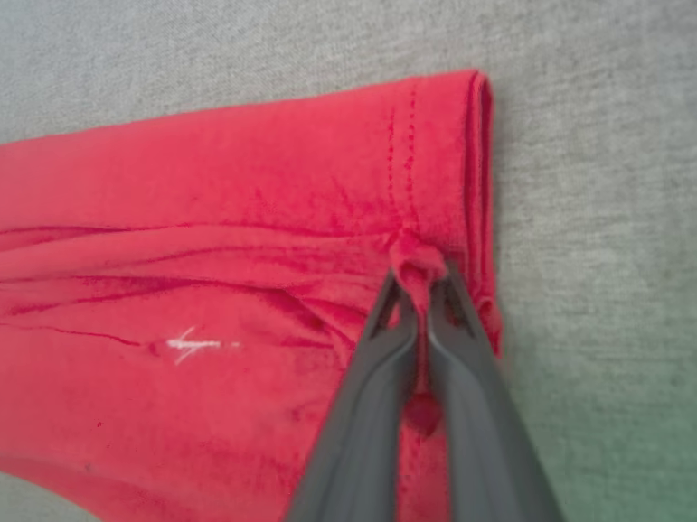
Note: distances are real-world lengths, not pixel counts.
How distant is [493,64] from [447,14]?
0.019 meters

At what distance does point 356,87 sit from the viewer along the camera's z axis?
0.113 metres

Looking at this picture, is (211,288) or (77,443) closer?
(211,288)

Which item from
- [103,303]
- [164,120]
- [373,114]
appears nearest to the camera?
[373,114]

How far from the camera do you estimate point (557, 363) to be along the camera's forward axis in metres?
0.087

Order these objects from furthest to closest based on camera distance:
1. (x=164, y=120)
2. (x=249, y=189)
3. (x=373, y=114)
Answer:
(x=164, y=120)
(x=249, y=189)
(x=373, y=114)

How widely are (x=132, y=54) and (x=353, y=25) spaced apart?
0.332 ft

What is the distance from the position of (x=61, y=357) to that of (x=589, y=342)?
0.581 feet

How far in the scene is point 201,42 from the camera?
15.3 cm

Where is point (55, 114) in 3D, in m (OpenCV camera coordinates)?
(-0.124, -0.063, 0.204)

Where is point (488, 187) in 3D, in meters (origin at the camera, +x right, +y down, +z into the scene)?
(0.031, -0.016, 0.094)

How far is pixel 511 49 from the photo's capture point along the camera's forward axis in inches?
3.74

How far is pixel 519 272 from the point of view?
0.303 feet

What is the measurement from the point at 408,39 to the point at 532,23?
0.031m

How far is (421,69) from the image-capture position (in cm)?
10.7

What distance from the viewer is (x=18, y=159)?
189 mm

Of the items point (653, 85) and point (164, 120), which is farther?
point (164, 120)

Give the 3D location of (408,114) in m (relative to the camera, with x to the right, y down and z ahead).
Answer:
(0.013, -0.033, 0.098)

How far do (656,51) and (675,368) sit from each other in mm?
64

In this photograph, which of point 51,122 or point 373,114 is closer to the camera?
point 373,114

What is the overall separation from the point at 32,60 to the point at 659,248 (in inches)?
10.87

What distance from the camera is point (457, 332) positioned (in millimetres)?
79

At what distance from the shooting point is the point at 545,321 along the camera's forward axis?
8.9cm
